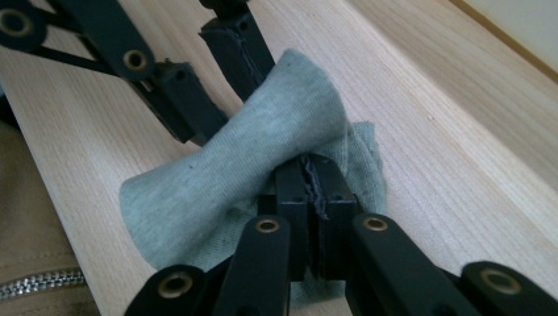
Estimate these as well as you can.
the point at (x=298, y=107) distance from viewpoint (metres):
0.084
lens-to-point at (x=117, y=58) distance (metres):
0.071
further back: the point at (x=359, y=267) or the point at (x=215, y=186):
point at (x=215, y=186)
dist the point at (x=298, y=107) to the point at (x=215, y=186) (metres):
0.033
